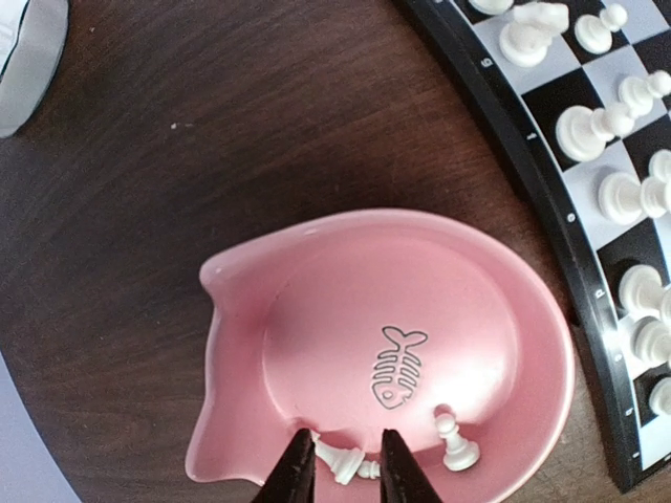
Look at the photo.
How far sideways, vertically and forward or back is the board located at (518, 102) from the tool tip?
[A] right 6.0 cm; down 9.4 cm; forward 5.8 cm
[B] left 6.0 cm; down 9.4 cm; forward 5.8 cm
[C] left 6.0 cm; up 9.4 cm; forward 5.8 cm
[D] right 6.0 cm; up 9.4 cm; forward 5.8 cm
D
How far forward until the jaws are level with the pink bowl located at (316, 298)?
[A] 10.4 cm
[B] 5.5 cm
[C] 19.5 cm
B
In image space from the wrist cam, does the gripper go up or down toward the pink bowl?
[A] down
[B] up
B
Does the pink bowl sit on the left-hand side of the gripper in this picture?
[A] No
[B] Yes
B
